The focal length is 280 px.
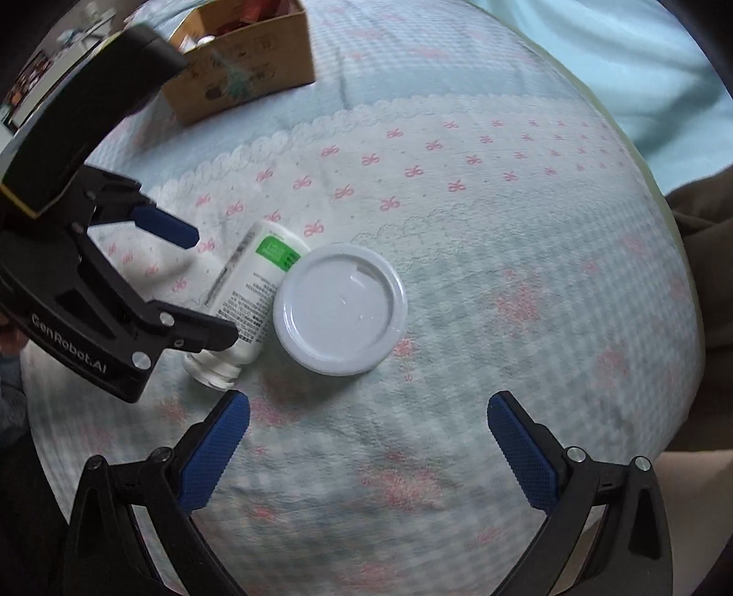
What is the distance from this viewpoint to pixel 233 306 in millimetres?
145

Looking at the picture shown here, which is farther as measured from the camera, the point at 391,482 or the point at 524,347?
the point at 524,347

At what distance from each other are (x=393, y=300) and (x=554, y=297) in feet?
0.49

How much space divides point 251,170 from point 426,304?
18.9 centimetres

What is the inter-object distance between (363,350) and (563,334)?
168mm

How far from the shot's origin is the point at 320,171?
21.0 cm

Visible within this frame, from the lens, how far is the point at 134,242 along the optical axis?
194mm

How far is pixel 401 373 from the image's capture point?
7.07 inches

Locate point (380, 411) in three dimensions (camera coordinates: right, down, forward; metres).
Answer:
(0.008, 0.062, 0.174)

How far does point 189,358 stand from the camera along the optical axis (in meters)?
0.15

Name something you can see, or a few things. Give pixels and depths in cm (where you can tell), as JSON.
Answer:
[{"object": "box", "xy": [243, 69]}, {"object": "jar", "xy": [340, 308], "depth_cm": 13.9}]

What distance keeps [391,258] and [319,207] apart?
69mm

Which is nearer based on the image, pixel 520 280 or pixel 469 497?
pixel 469 497

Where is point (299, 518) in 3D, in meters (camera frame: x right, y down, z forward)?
(-0.048, 0.144, 0.156)

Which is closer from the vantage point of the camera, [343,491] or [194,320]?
[194,320]

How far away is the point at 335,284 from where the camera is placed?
141 millimetres

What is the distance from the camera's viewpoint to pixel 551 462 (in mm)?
62

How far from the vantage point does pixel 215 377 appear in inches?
5.80
